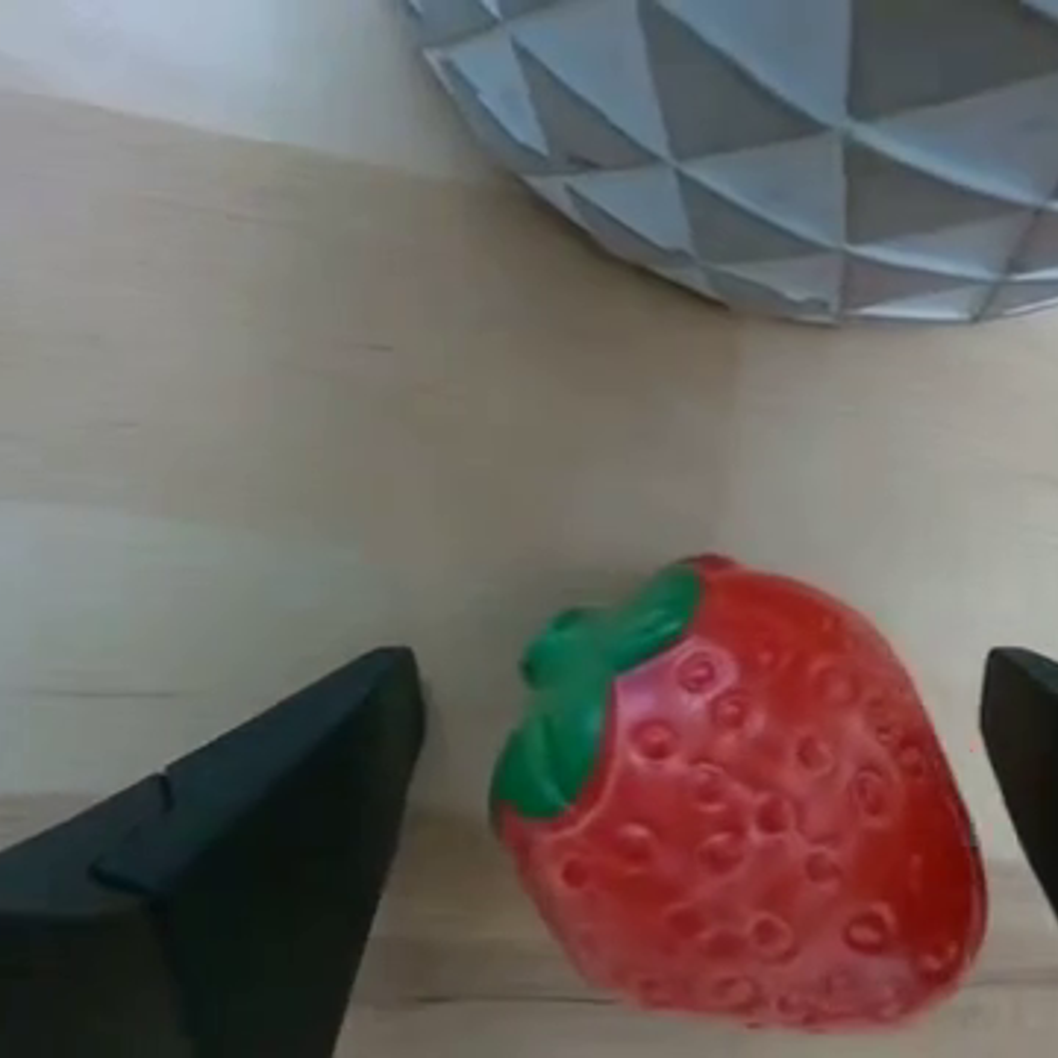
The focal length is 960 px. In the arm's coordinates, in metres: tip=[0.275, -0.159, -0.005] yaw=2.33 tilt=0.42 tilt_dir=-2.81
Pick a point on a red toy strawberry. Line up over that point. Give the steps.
Red toy strawberry: pixel (747, 780)
Where the gripper would land: (727, 688)
Offset right in the image ≈ -0.006 m (measured in the arm's xy plane; from this camera angle, the point appears right of the landing spot)
Offset up in the image ≈ -0.002 m
Image right, in the arm's axes = (cos(yaw), sin(yaw)) = (cos(2.33), sin(2.33)) = (-0.688, 0.725)
Image up, in the arm's axes = (-sin(yaw), cos(yaw)) = (-0.725, -0.688)
Move = offset right × image right + offset up × image up = -0.006 × (-0.688, 0.725) + (-0.002) × (-0.725, -0.688) = (0.006, -0.003) m
Goal = tip + move = (0.275, -0.159) + (0.006, -0.003) = (0.281, -0.162) m
Length of the move = √(0.006² + (-0.003)²) = 0.007 m
Already lined up (within 0.02 m)? 0.007 < 0.02, so yes
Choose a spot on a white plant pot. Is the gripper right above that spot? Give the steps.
White plant pot: pixel (991, 133)
Where the gripper would land: (727, 688)
Offset right in the image ≈ 0.003 m
Offset up in the image ≈ 0.043 m
Image right, in the arm's axes = (cos(yaw), sin(yaw)) = (cos(2.33), sin(2.33)) = (-0.688, 0.725)
Image up, in the arm's axes = (-sin(yaw), cos(yaw)) = (-0.725, -0.688)
Move = offset right × image right + offset up × image up = 0.003 × (-0.688, 0.725) + 0.043 × (-0.725, -0.688) = (-0.033, -0.027) m
Goal = tip + move = (0.275, -0.159) + (-0.033, -0.027) = (0.242, -0.186) m
Length of the move = √((-0.033)² + (-0.027)²) = 0.043 m
Lined up (within 0.02 m)? 0.043 ≥ 0.02, so no
